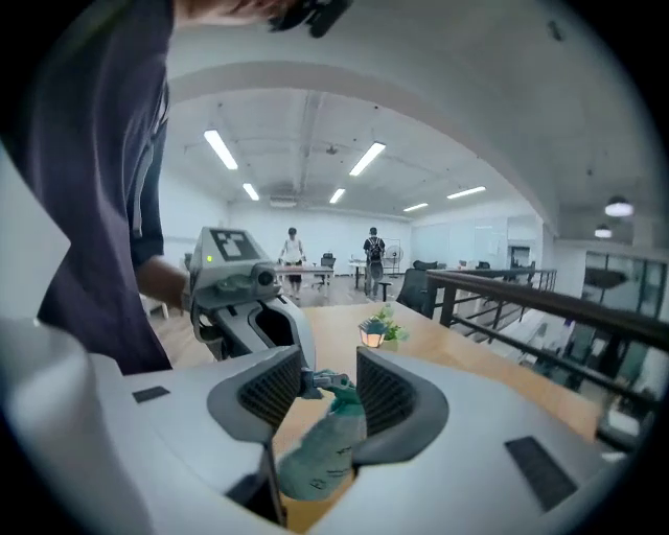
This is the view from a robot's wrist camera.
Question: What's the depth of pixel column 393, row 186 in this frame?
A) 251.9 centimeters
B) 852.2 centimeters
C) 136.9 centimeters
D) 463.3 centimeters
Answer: D) 463.3 centimeters

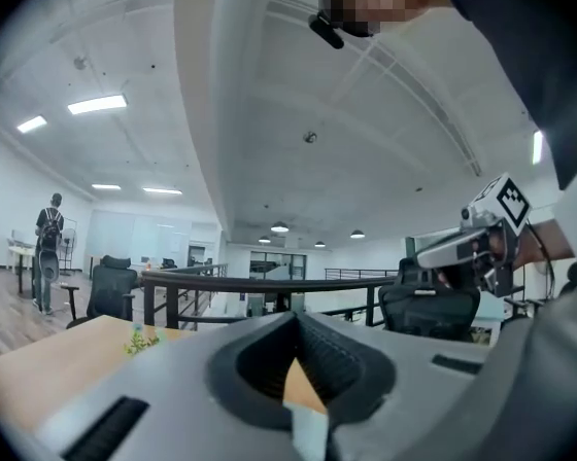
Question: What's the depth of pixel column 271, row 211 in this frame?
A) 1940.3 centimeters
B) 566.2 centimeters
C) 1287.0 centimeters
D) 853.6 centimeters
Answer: B) 566.2 centimeters

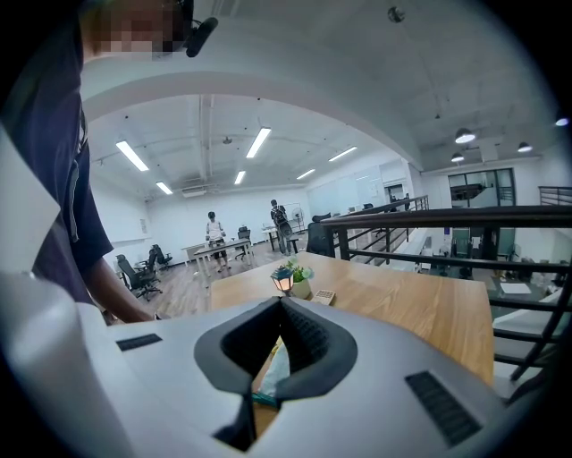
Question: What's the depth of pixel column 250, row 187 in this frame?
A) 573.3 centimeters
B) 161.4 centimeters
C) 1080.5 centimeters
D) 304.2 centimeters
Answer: A) 573.3 centimeters

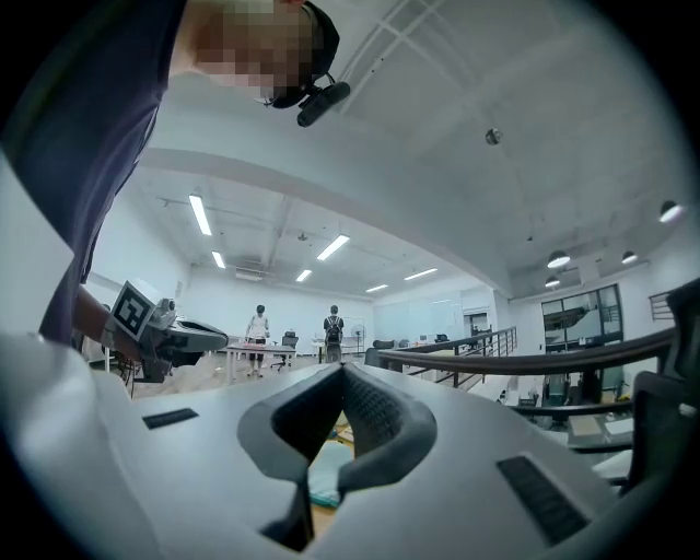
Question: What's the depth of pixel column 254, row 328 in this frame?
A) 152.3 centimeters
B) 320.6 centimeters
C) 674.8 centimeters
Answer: B) 320.6 centimeters

